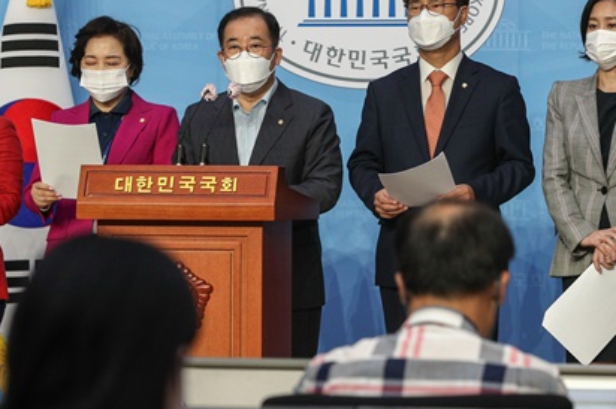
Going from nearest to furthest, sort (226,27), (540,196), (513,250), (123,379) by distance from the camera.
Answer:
1. (123,379)
2. (513,250)
3. (226,27)
4. (540,196)

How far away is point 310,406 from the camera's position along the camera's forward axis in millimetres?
4235

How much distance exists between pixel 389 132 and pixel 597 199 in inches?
31.7

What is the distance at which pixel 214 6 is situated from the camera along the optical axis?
41.3 ft

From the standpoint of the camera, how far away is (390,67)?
12.2 metres

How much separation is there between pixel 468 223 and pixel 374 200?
4.36 metres

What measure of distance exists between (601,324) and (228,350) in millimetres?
1381

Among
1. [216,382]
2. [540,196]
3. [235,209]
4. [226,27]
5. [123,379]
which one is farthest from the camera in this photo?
[540,196]

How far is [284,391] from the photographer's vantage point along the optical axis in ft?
19.3

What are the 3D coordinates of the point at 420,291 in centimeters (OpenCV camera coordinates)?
(19, 14, 457)

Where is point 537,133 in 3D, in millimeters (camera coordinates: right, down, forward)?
(1004, -311, 12179)

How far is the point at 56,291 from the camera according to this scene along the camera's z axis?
2.35m

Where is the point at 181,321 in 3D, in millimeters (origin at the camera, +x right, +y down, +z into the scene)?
(-111, 103, 2447)

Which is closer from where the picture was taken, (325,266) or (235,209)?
(235,209)

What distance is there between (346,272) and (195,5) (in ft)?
4.60

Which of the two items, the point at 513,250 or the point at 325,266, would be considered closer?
the point at 513,250

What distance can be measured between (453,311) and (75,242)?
204 cm

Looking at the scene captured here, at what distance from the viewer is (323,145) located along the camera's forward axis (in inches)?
370

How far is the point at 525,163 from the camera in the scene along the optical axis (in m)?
9.32

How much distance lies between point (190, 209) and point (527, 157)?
1.68m

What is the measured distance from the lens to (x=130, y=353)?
2.34 m

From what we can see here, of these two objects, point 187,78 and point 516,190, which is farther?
point 187,78

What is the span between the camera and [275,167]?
8087mm
